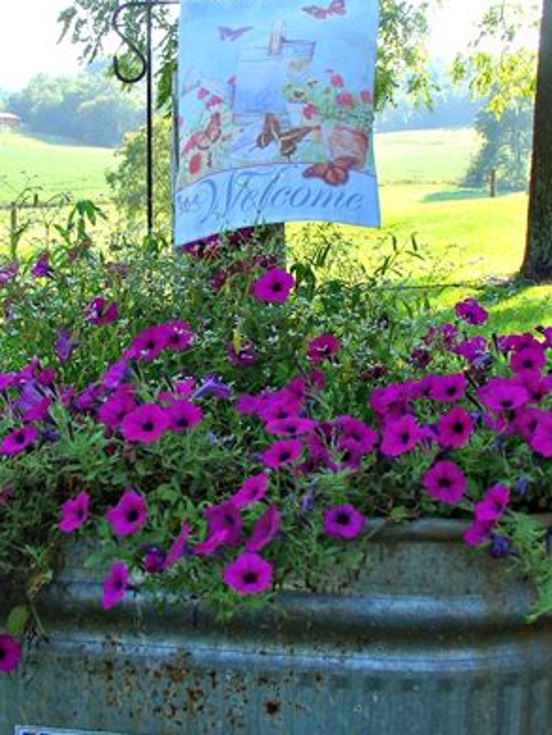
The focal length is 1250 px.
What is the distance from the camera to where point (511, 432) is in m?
1.93

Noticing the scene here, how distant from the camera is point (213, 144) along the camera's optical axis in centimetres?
347

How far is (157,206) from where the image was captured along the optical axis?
13.6 m

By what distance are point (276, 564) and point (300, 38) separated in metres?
2.11

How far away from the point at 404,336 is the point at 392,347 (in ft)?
0.32

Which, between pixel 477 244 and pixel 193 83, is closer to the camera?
pixel 193 83

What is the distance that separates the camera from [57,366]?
2357 millimetres

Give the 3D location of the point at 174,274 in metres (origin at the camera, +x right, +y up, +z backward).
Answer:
(-0.21, 0.19, -2.57)

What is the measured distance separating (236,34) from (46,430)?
1.96 metres

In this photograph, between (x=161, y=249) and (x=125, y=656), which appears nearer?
(x=125, y=656)

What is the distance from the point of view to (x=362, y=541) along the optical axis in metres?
1.77

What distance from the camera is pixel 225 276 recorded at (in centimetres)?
264

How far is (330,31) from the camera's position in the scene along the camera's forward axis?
3504mm

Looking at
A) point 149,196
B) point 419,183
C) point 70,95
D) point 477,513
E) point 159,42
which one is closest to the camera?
point 477,513

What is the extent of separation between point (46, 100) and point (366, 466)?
2741 inches

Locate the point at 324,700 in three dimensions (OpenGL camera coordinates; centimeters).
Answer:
(7, -48, -181)

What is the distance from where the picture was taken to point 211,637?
1.82 meters

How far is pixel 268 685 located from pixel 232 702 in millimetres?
59

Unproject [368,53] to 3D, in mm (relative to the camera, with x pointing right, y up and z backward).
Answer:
(260, 883, -3495)

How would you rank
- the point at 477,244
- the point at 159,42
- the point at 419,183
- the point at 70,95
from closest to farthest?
the point at 159,42 < the point at 477,244 < the point at 419,183 < the point at 70,95

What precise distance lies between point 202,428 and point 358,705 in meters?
0.47

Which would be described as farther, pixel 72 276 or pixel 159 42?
pixel 159 42

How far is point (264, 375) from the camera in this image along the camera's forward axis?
236 cm
